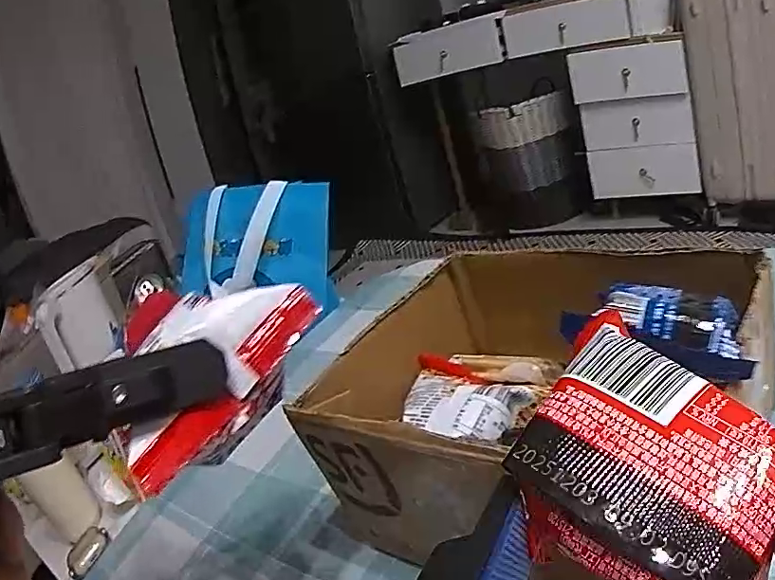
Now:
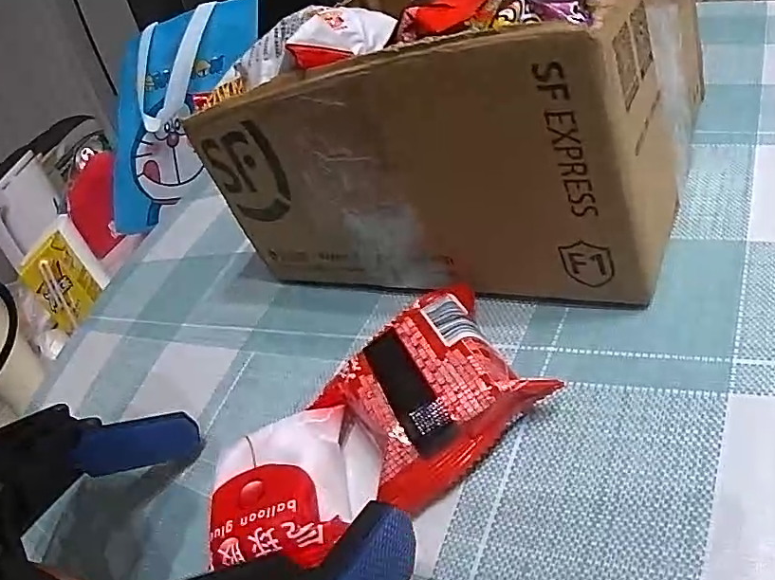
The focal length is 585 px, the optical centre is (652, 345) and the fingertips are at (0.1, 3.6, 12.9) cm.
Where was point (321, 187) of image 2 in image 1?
[433, 514]
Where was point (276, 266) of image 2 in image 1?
[376, 541]
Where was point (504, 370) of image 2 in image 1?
out of view
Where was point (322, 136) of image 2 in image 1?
[443, 487]
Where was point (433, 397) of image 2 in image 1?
out of view
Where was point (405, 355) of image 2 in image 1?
out of view
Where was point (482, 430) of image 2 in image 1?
out of view
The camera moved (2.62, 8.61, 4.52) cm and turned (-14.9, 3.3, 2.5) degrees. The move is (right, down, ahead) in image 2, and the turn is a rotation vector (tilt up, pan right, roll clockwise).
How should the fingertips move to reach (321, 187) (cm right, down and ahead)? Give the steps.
Same point in image 1: (433, 514)
Lens distortion: too large to triangulate
Depth ~ 21.4 cm
Right of the camera ~ -14.2 cm
Down from the camera ~ -6.8 cm
Offset = (right, down, depth) - fingertips = (-14.2, -6.8, 21.4) - (0.1, 3.6, 12.9) = (-14.3, -10.4, 8.5) cm
Is that point where the fingertips would close? no
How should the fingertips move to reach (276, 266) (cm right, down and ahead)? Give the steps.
Same point in image 1: (376, 541)
Lens distortion: too large to triangulate
Depth ~ 27.1 cm
Right of the camera ~ -20.7 cm
Down from the camera ~ -4.3 cm
Offset = (right, down, depth) - fingertips = (-20.7, -4.3, 27.1) - (0.1, 3.6, 12.9) = (-20.8, -7.9, 14.2) cm
Is that point where the fingertips would close? no
